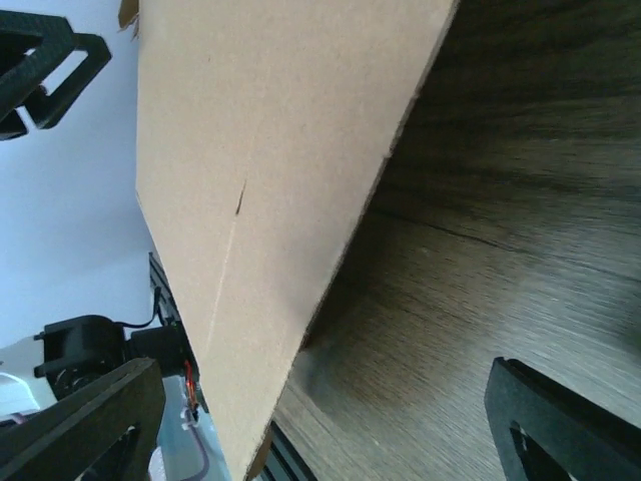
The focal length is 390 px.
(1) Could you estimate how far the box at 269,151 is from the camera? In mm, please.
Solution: around 127 mm
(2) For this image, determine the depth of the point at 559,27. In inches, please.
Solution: around 4.2 in
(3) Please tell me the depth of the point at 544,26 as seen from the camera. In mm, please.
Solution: around 111 mm
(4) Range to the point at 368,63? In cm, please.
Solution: around 8.5 cm
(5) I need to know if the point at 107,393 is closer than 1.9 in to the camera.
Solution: no
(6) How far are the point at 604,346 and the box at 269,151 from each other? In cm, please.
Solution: around 11.1 cm
